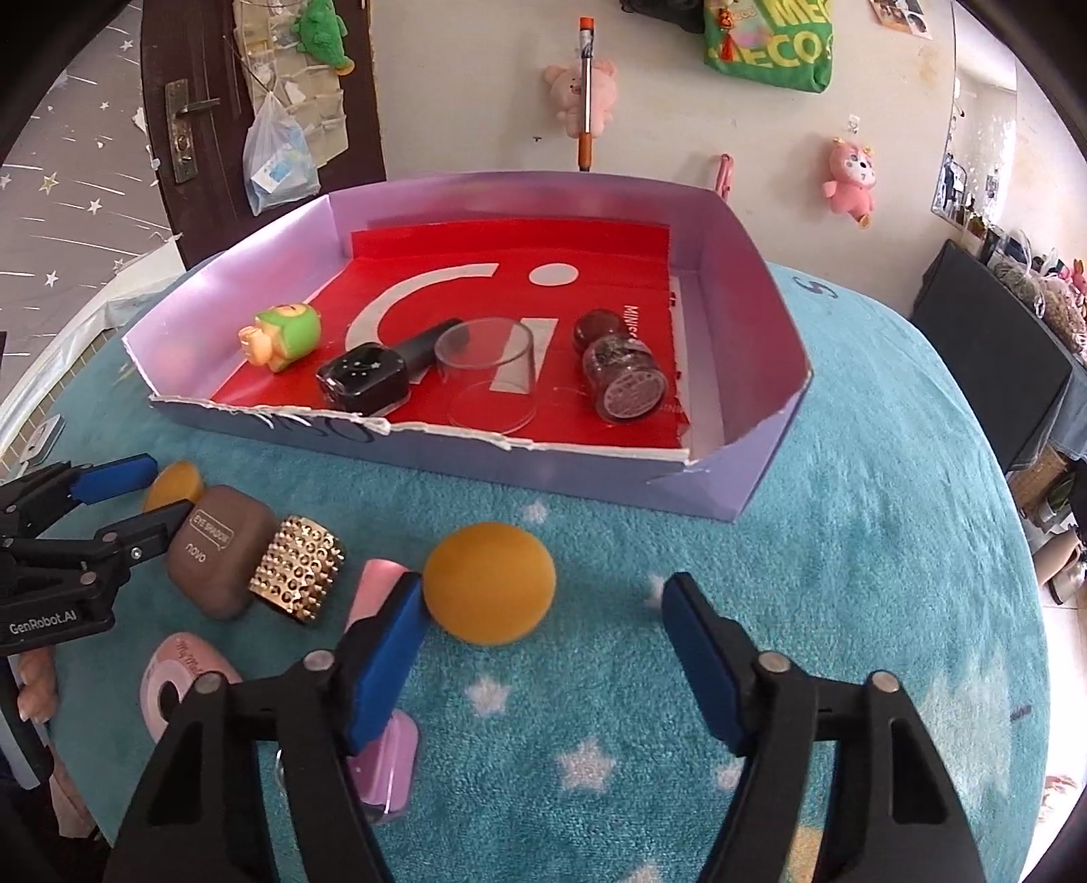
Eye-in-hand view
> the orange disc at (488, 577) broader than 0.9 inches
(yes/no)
Yes
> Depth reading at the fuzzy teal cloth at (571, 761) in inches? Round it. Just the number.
4
